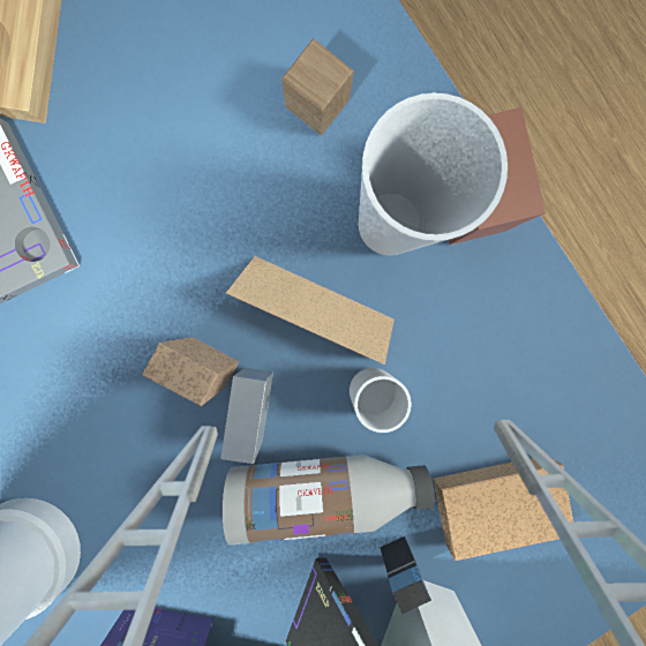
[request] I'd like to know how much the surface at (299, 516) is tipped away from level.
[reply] 2°
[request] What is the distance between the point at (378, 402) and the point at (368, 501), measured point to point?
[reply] 7.5 cm
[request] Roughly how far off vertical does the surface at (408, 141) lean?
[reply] 6°
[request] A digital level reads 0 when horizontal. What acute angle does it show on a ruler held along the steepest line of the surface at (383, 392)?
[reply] 0°
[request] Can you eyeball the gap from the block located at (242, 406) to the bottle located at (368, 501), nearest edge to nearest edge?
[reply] 1.0 cm
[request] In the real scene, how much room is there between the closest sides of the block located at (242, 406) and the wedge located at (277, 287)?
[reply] 4.5 cm
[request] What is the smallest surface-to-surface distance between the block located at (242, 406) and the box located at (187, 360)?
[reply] 0.7 cm
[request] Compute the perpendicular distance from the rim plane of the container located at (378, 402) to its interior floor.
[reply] 3.9 cm
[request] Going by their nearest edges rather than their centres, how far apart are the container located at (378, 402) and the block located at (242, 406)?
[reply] 6.5 cm
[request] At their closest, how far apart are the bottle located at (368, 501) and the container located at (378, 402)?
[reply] 2.7 cm
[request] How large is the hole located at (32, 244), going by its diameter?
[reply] 2.7 cm
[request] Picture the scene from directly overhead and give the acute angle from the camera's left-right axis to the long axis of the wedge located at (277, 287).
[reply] 24°
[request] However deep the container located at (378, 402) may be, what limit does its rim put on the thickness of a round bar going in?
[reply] 3.6 cm
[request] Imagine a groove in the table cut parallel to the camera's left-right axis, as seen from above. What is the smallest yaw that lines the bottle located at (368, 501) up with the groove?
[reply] 5°
